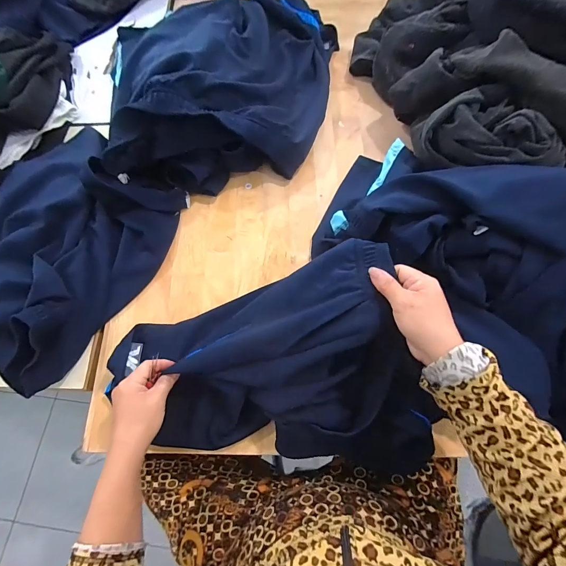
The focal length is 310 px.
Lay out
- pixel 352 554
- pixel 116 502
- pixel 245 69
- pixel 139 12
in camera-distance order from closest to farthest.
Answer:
pixel 352 554 < pixel 116 502 < pixel 245 69 < pixel 139 12

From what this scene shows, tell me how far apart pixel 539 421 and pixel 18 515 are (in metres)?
1.482

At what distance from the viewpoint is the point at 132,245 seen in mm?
500

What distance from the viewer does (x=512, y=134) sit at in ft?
1.402

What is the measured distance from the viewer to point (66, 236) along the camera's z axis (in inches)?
18.47

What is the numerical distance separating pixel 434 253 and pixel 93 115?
0.758m

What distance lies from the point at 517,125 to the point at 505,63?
0.323ft

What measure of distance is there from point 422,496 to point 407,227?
0.357m

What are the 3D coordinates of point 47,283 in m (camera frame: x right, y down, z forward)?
(-0.344, 0.000, 0.426)

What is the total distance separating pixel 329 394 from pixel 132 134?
0.490 metres

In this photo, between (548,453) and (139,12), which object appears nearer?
(548,453)

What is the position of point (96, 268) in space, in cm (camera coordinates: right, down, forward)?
(-29.5, -2.3, 46.7)

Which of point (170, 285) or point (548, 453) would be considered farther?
point (170, 285)

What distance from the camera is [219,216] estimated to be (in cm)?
55.2

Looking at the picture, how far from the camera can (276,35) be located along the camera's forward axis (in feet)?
2.137

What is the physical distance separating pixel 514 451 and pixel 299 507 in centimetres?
23.7

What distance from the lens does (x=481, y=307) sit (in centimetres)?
41.3

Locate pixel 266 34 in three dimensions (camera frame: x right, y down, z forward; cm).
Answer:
(-3.5, -48.7, 60.9)

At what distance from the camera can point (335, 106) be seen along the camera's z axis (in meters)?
0.639

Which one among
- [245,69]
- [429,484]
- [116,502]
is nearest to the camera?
[116,502]

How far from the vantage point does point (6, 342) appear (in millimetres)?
386

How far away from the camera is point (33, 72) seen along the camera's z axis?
60.7 cm

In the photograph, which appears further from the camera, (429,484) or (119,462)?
(429,484)
